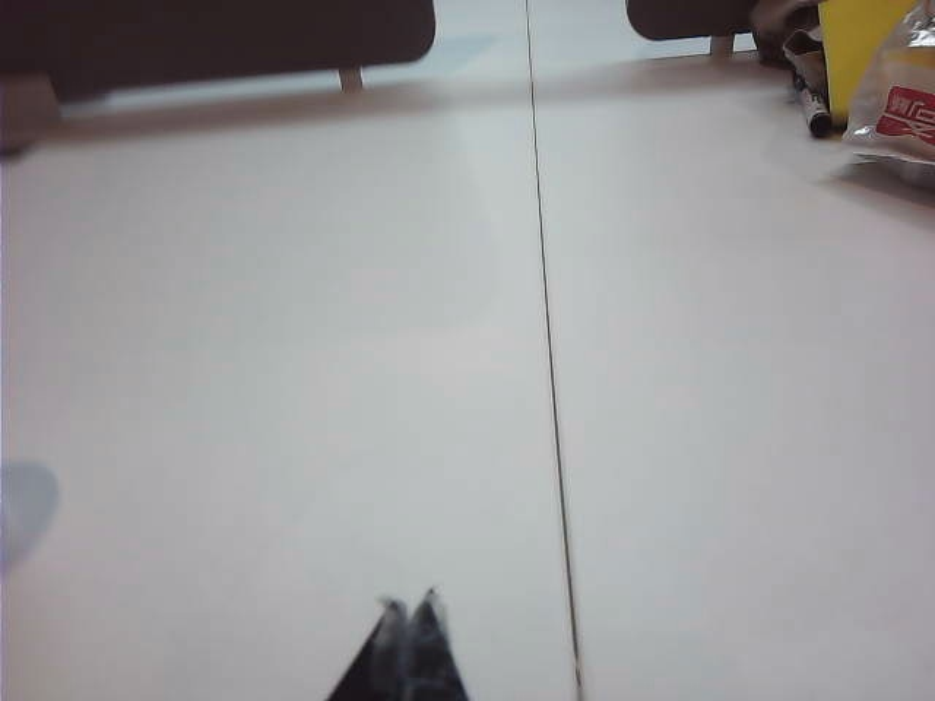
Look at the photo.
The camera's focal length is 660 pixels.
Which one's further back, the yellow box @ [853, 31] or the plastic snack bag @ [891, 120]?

The yellow box

